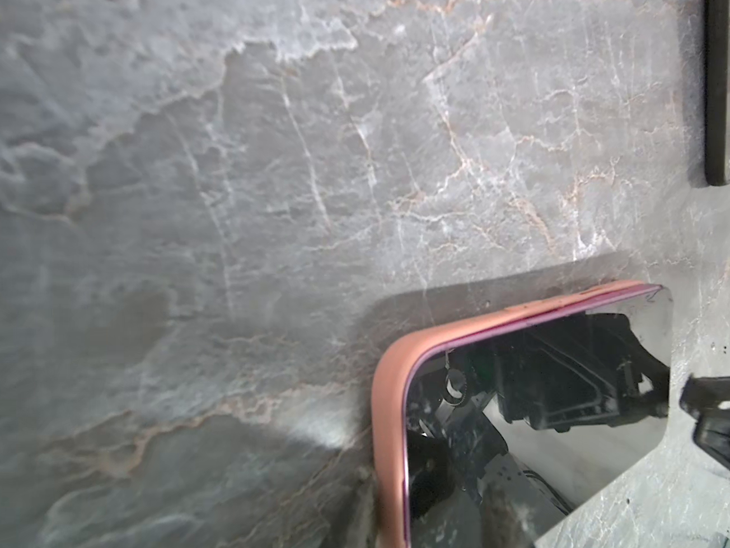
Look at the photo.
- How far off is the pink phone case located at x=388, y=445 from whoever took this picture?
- The depth of the pink phone case located at x=388, y=445 is 8.9 centimetres.
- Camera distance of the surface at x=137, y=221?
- From the viewpoint of this photo, the surface at x=137, y=221 is 7.3 centimetres away.
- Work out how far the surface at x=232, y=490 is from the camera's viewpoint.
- From the lens, the surface at x=232, y=490 is about 8.2 centimetres away.
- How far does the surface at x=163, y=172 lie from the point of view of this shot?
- The camera sees the surface at x=163, y=172 at a depth of 7.4 centimetres.
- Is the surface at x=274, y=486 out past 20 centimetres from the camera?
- No
